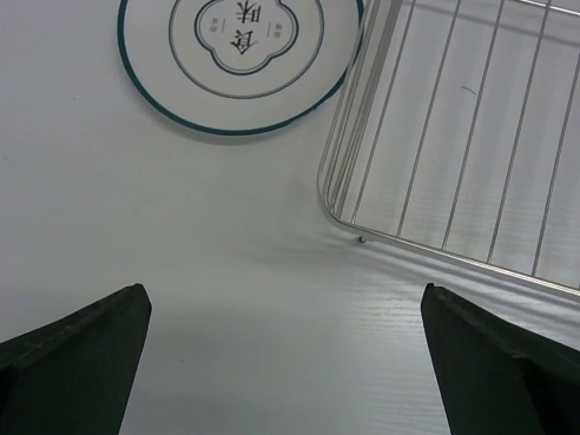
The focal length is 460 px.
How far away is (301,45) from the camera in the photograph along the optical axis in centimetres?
35.1

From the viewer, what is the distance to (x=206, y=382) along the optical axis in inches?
11.84

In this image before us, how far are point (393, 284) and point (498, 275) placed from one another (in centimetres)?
7.2

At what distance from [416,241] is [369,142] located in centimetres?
7.9

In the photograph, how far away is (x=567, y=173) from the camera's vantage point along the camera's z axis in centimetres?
32.1

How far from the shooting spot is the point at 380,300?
0.307m

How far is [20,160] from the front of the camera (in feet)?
1.132

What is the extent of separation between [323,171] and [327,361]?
0.131m

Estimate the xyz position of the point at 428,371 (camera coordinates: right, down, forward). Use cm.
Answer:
(9.1, 10.1, 29.5)

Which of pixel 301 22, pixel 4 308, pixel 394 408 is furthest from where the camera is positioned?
pixel 301 22

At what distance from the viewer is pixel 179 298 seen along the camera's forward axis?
0.315m

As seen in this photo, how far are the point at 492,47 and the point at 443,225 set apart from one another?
0.143 meters

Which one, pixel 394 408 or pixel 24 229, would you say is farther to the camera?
pixel 24 229

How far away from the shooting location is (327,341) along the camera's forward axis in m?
0.303

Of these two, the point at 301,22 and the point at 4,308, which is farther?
the point at 301,22

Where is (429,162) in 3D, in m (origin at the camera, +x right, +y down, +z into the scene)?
(0.100, -0.039, 0.328)

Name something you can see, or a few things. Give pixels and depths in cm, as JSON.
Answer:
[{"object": "white plate", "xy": [239, 41], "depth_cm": 35.5}]

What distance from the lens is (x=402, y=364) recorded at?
29.7 cm
